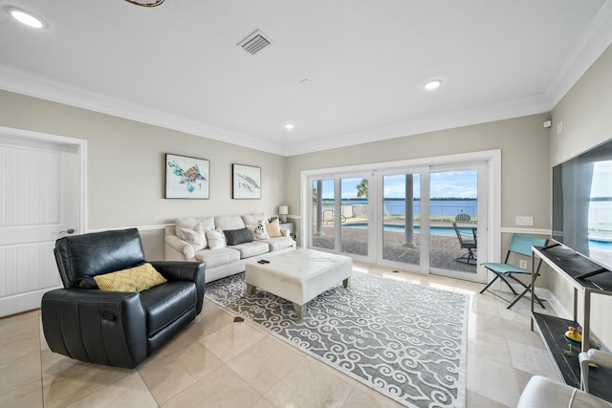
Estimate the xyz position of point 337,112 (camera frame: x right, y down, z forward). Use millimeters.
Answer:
(506, -1494, 3504)

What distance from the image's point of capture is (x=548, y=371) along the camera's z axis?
5.48ft

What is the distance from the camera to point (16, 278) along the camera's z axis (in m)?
2.55

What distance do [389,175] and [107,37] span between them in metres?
4.22

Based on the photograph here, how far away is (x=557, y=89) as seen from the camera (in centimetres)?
258

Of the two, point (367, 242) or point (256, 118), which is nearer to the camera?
point (256, 118)

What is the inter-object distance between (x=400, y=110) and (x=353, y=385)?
353 cm

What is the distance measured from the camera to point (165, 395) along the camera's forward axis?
1470 mm

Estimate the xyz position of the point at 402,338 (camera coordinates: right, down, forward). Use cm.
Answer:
(92, 130, 207)

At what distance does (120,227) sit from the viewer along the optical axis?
320cm

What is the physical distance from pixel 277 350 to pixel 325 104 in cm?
313

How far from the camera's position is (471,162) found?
349 centimetres

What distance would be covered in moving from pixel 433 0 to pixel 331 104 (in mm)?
1781

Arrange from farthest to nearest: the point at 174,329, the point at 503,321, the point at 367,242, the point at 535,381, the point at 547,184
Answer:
1. the point at 367,242
2. the point at 547,184
3. the point at 503,321
4. the point at 174,329
5. the point at 535,381

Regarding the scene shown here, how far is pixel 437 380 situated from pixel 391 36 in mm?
2781

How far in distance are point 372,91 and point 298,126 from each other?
5.62 ft

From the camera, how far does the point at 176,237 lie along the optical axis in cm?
353

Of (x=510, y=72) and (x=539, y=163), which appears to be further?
(x=539, y=163)

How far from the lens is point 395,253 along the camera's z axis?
14.0 ft

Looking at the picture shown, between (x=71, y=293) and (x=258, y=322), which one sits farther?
(x=258, y=322)

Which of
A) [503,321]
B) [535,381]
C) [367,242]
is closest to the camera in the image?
[535,381]

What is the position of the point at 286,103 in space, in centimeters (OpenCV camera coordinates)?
(-29, -149, 320)

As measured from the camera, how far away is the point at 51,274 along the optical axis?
2.80 meters
